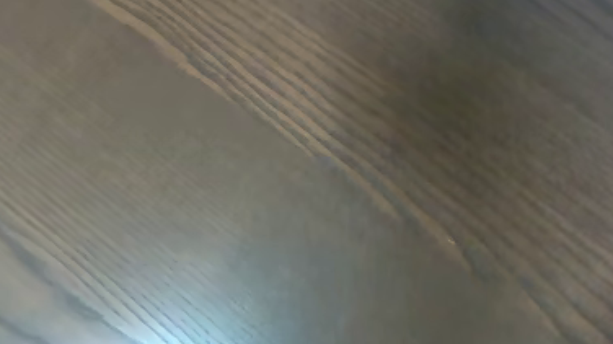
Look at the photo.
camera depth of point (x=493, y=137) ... 41.4 centimetres
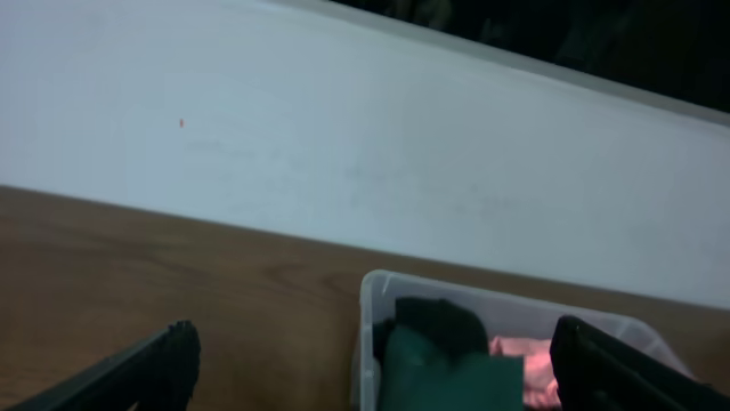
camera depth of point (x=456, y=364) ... 29.9 centimetres
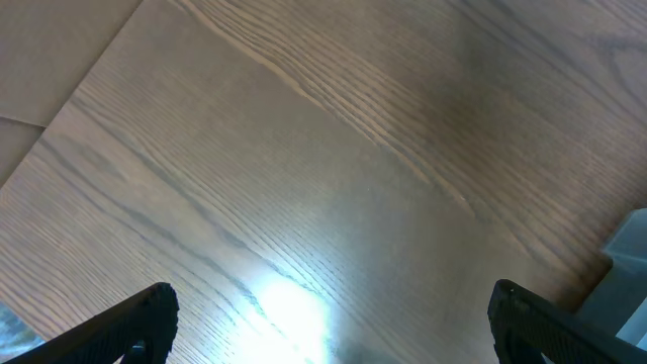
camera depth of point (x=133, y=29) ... 43.8 centimetres
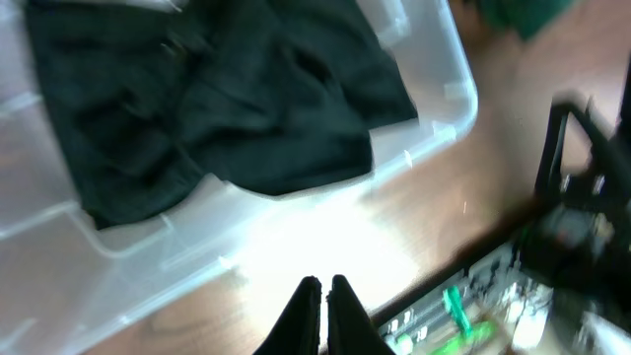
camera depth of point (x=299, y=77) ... 27.2 centimetres
